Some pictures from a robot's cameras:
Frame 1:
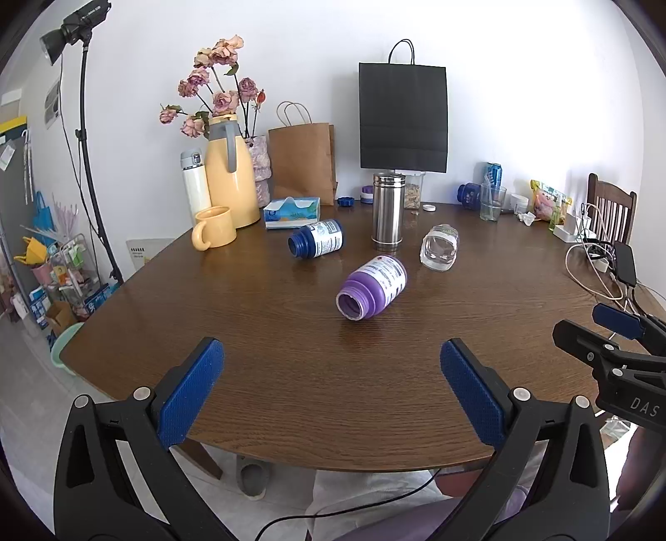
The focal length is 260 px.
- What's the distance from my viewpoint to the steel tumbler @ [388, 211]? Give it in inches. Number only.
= 18.6
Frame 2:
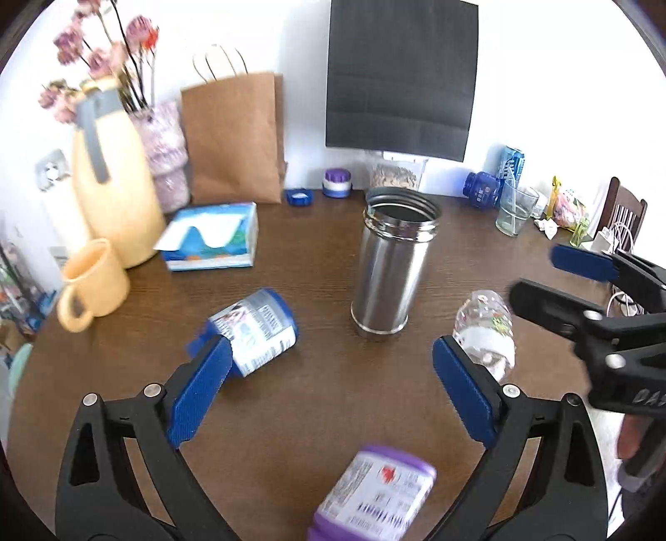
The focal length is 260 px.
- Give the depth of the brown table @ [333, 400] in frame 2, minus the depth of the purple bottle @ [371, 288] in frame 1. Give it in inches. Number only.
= -3.8
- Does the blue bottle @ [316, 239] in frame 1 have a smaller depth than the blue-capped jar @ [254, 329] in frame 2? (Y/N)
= N
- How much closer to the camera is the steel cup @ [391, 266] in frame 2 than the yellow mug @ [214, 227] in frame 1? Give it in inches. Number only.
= 12.8
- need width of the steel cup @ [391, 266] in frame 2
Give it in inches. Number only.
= 2.2
